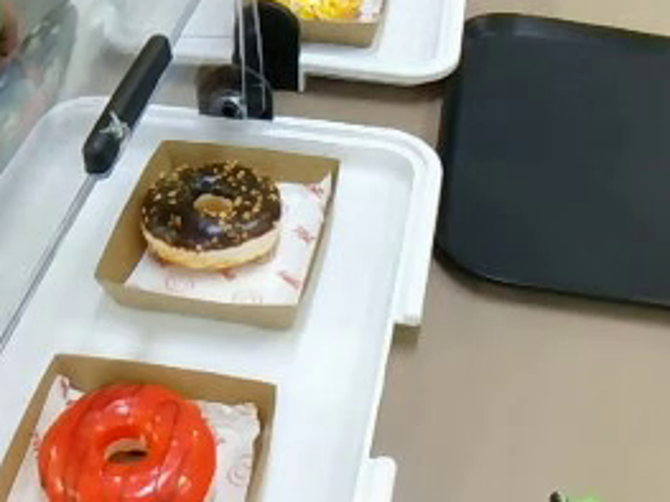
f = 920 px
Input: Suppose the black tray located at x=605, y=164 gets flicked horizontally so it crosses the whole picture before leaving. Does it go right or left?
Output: Left
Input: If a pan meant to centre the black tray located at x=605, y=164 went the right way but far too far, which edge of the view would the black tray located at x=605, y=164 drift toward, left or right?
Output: Left
